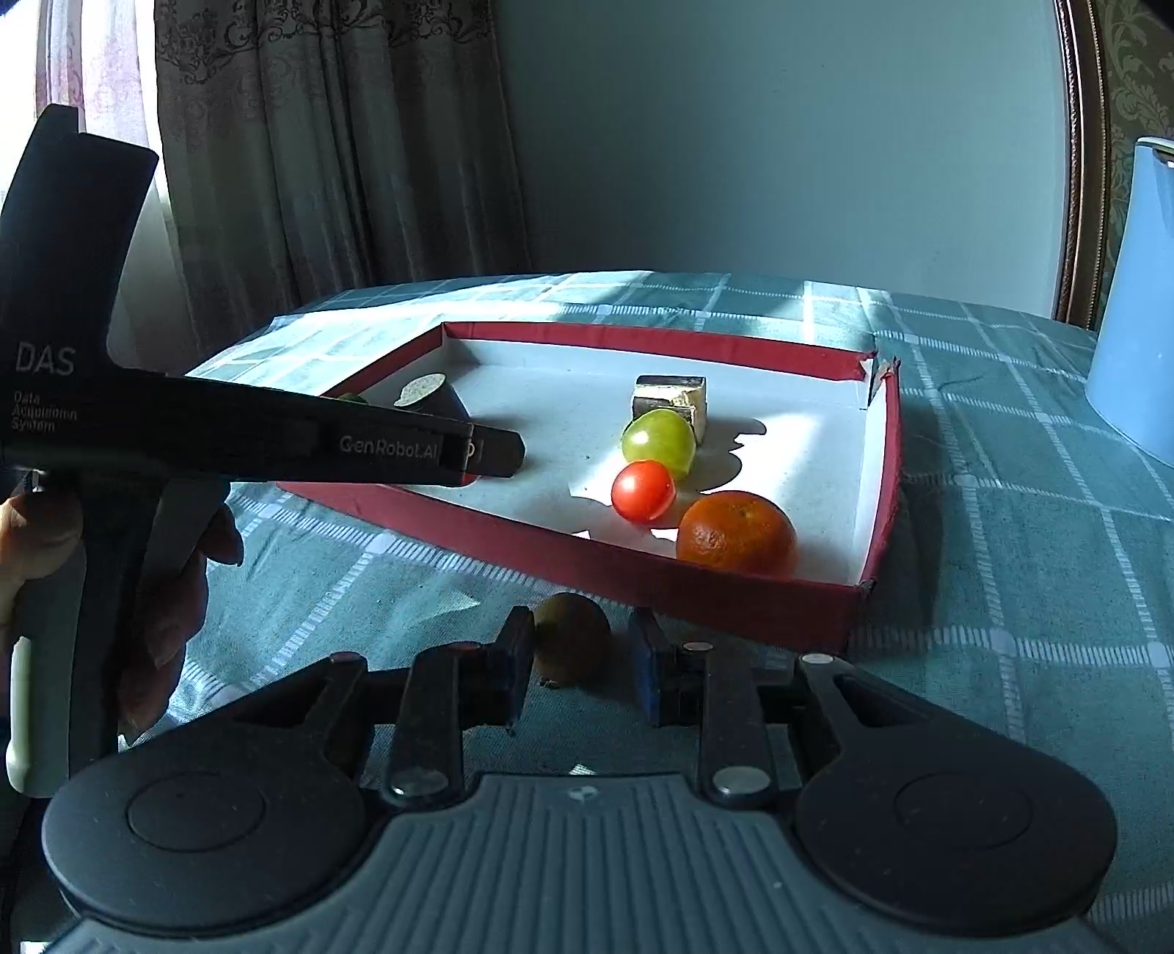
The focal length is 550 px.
**Is the width of the red tomato seen at 642,492 above 4 cm?**
Nope

**depth of the green grape seen at 658,435
Measure in cm.**
~24 cm

